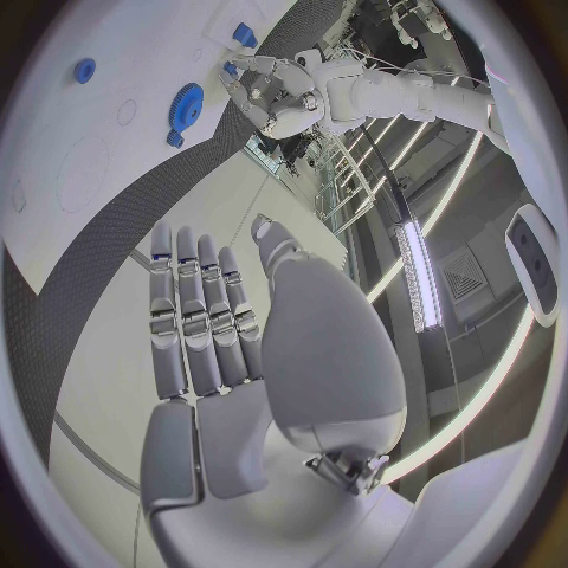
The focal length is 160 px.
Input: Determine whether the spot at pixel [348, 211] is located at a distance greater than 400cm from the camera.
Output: No
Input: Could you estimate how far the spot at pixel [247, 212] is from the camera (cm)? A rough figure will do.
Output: 105cm
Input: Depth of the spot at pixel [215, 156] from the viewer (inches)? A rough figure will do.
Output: 15in
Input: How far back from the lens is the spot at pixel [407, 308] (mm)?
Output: 1772mm
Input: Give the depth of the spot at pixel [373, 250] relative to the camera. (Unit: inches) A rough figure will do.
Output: 98in
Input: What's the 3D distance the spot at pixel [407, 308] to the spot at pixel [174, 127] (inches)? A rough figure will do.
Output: 100in
